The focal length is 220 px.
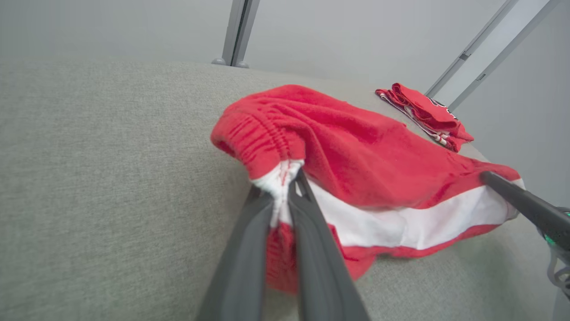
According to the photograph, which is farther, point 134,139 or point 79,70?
point 79,70

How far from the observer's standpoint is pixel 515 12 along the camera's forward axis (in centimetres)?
82.7

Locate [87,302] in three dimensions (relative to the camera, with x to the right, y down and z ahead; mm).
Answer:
(-98, 71, 106)

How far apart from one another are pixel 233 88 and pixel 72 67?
0.166 meters

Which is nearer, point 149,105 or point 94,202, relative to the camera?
point 94,202

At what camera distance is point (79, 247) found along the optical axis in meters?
0.118

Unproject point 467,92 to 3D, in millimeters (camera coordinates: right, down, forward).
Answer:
(874, -327, 1021)

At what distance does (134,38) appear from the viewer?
18.99 inches

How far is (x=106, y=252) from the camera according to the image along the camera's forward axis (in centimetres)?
12.2

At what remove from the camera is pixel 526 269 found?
0.266 meters

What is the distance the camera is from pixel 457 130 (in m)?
0.397

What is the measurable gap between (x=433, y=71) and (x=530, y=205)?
3.527 feet

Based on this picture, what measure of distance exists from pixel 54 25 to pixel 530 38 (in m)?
1.517

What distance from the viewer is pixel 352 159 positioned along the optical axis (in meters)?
0.139

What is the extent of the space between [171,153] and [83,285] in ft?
0.321

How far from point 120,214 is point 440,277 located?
0.267 meters

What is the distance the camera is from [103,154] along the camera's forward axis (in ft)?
0.518

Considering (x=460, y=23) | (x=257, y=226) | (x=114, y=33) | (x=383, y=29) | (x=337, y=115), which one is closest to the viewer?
(x=257, y=226)

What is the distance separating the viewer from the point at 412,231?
18.9 centimetres

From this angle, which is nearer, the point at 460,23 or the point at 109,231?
the point at 109,231

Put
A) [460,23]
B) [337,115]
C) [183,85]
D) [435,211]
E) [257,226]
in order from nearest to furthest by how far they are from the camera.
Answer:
1. [257,226]
2. [337,115]
3. [435,211]
4. [183,85]
5. [460,23]

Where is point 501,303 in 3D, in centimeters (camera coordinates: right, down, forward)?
(22.0, 14.6, 21.4)

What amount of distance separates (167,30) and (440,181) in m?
0.604
